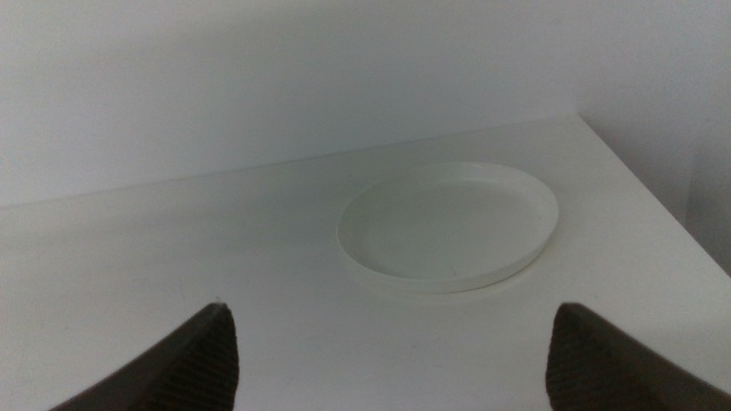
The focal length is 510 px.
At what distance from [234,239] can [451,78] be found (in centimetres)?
30.0

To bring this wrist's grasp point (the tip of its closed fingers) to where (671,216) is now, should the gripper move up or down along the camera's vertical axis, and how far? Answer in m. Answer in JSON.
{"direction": "up", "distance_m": 0.026}

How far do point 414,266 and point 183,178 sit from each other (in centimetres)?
37.5

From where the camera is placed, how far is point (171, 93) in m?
0.600

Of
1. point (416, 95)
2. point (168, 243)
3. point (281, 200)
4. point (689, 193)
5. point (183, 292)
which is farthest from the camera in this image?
point (689, 193)

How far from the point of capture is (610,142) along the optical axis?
627 mm

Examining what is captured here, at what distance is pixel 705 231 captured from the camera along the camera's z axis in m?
0.632

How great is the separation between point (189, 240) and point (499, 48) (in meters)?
0.390

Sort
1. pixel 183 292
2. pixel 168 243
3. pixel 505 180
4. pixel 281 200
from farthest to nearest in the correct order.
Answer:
pixel 281 200 → pixel 168 243 → pixel 505 180 → pixel 183 292

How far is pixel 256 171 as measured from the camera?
64.0cm

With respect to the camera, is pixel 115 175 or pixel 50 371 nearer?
pixel 50 371

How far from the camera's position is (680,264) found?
0.360m

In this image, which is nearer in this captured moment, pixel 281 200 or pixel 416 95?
pixel 281 200

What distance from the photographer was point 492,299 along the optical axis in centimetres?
36.7

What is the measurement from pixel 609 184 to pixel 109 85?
1.774 feet

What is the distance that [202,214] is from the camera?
56.7 centimetres

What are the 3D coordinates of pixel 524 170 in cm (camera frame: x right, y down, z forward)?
(16.7, -3.7, 51.7)

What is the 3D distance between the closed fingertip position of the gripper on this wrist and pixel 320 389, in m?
0.225

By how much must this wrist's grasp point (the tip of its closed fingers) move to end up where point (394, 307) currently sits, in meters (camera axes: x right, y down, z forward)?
(0.020, 0.041, 0.260)

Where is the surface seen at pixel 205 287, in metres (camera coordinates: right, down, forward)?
(-0.132, 0.068, 0.446)

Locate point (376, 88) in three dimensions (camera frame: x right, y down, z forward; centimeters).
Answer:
(2.1, -13.8, 59.4)

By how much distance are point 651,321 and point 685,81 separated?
38.7cm

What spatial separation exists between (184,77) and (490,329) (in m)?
0.442

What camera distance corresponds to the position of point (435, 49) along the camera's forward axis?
1.872 ft

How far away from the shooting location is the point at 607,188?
0.460 meters

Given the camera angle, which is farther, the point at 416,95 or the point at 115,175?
the point at 115,175

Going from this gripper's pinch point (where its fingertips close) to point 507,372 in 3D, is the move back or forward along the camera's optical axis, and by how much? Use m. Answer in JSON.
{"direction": "forward", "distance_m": 0.192}
